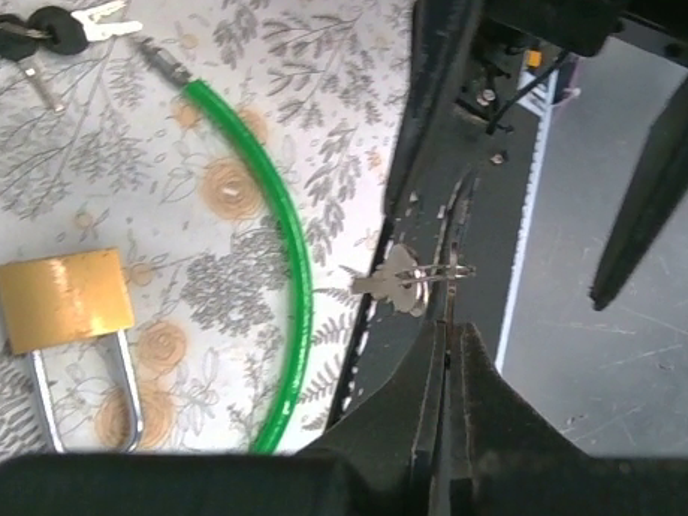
- Of the two, the surface at (474,389) and the surface at (249,94), which is closest to the camera?
1: the surface at (474,389) 2: the surface at (249,94)
- 1
- Can you tell how far the surface at (136,106) is from the camera?
1: 201 millimeters 2: 407 millimeters
- 2
- What's the camera's distance to the surface at (231,124)?
1: 115 millimeters 2: 423 millimeters 3: 274 millimeters 4: 177 millimeters
- 2
